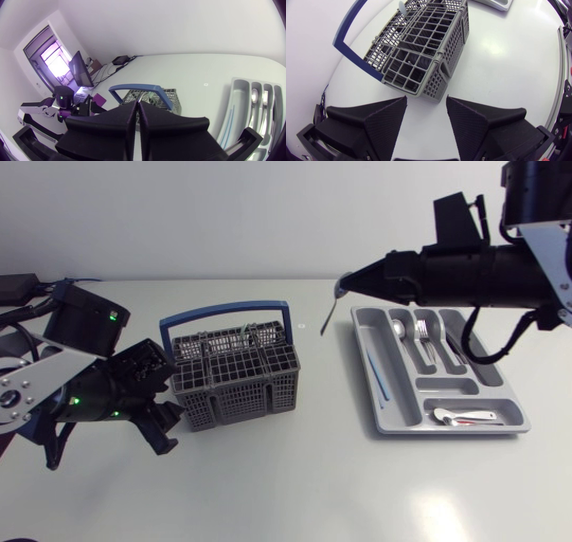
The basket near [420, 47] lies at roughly 141 mm from the camera.
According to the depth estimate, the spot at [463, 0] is 140 mm from the camera.
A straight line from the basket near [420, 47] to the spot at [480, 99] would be 160 mm long.
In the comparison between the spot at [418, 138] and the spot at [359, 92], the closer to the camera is the spot at [418, 138].
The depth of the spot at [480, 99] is 201 mm.
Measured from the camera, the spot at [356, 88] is 336 mm away.
